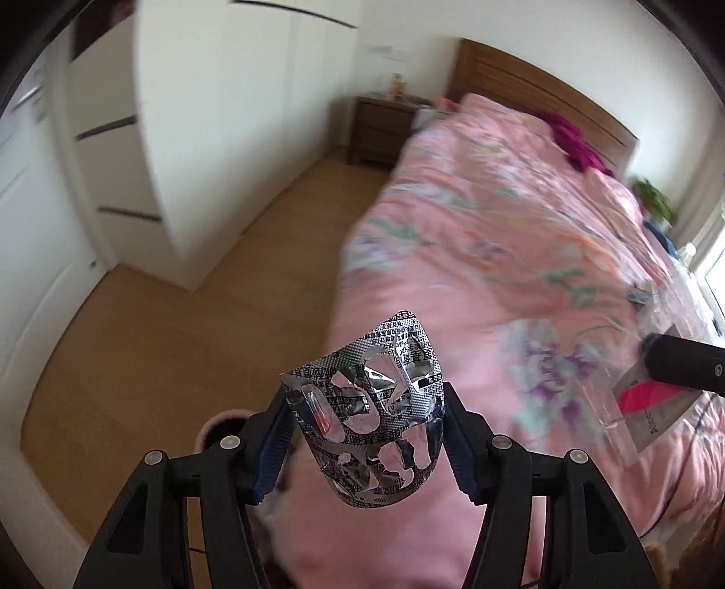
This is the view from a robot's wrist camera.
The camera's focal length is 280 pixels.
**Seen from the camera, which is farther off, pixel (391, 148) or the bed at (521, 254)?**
Pixel (391, 148).

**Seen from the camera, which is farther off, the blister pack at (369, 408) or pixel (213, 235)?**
Pixel (213, 235).

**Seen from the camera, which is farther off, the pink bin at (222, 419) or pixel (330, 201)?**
Pixel (330, 201).

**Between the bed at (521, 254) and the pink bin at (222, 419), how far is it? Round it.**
~60 cm

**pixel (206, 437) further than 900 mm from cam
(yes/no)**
No

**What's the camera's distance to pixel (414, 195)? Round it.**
49 cm.

